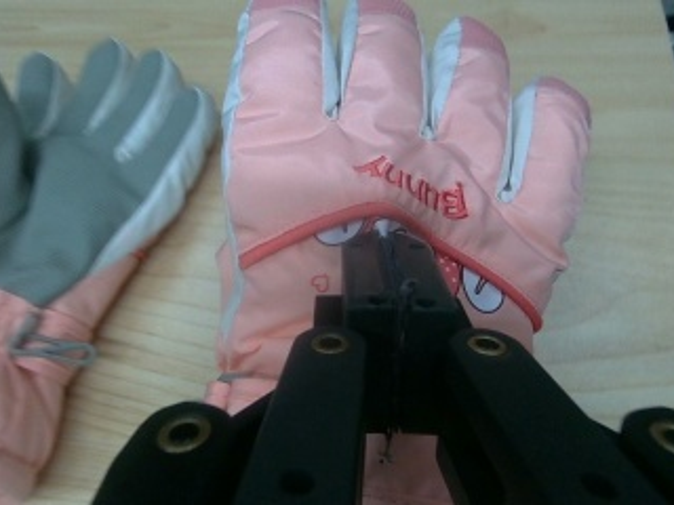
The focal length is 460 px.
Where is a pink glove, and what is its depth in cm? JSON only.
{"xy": [378, 133], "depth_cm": 12.0}
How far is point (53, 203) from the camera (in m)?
0.188
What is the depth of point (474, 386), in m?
0.062
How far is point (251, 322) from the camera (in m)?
0.113
